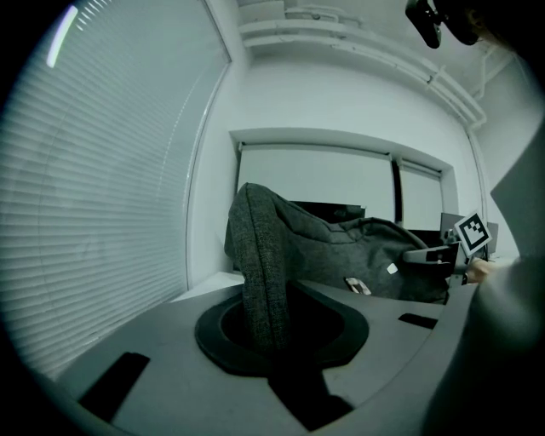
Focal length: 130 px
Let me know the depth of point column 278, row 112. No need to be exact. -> Approximately 79 centimeters.
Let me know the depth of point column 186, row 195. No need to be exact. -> Approximately 57 centimeters.
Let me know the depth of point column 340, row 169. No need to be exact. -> Approximately 88 centimeters.
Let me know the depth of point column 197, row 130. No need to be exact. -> Approximately 58 centimeters.
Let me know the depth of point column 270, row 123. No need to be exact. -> Approximately 80 centimeters.
